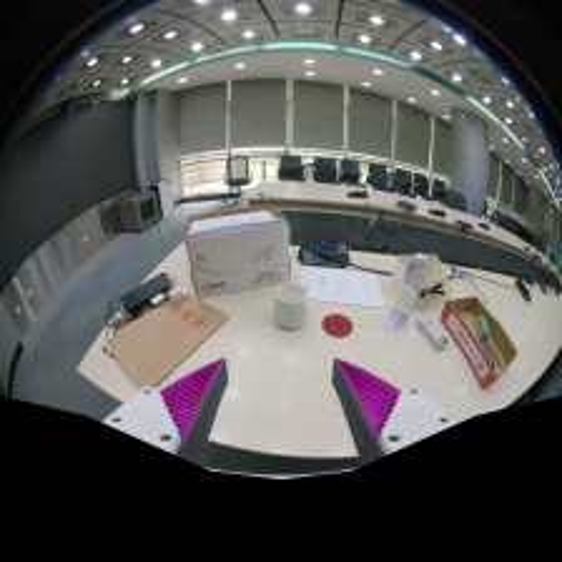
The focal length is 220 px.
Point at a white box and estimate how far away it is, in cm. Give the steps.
Pixel: (237, 252)
Edges: (190, 258), (287, 242)
Apparent size = √((287 − 190)² + (258 − 242)²) = 98 px
Physical size ≈ 29.7 cm
Distance = focal length × physical size / apparent size = 220 × 29.7 / 98 = 66.7 cm
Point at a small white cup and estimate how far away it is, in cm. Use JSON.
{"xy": [292, 304], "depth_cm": 54.0}
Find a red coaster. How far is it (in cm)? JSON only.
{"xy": [339, 324], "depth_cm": 60.6}
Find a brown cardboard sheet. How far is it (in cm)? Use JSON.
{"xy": [169, 337], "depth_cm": 54.3}
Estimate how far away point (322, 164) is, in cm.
426.0
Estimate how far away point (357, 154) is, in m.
4.470
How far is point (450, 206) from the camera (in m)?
2.646
